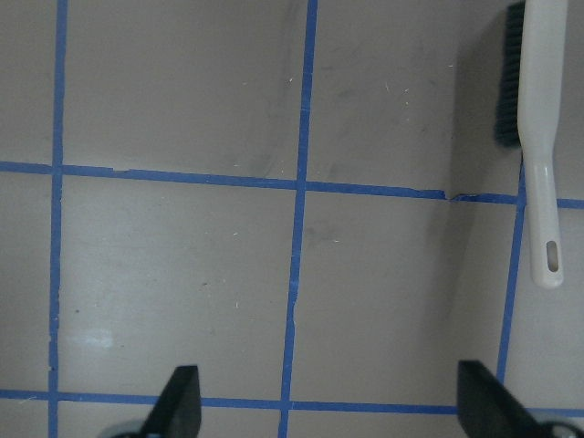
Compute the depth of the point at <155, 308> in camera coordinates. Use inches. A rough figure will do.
17 in.
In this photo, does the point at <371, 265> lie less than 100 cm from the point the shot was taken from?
Yes.
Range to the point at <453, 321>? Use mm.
463 mm.
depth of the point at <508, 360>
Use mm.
471 mm.
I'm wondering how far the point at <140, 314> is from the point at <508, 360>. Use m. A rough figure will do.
0.41 m.
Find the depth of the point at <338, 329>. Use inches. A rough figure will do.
18 in.
